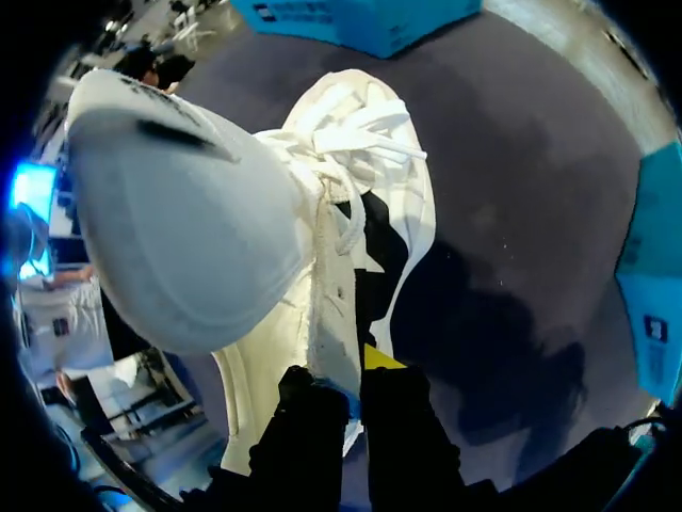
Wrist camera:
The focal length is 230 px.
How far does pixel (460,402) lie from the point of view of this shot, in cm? 19.3
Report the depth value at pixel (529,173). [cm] 17.4
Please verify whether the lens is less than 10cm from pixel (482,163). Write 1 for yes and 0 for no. 0
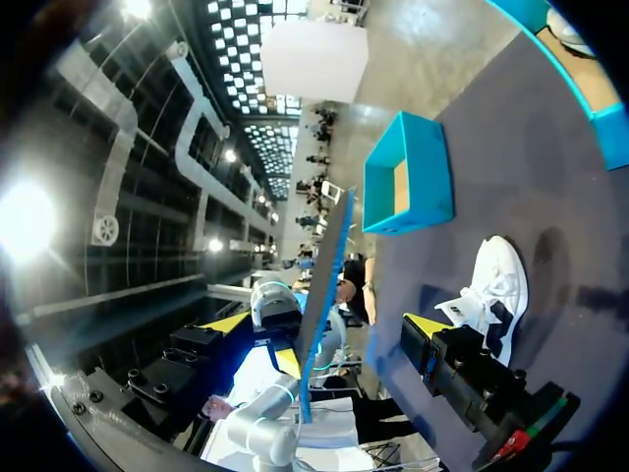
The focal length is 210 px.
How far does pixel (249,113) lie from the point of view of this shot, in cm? 589.3
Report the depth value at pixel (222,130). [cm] 554.2
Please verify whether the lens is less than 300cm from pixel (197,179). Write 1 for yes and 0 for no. 0
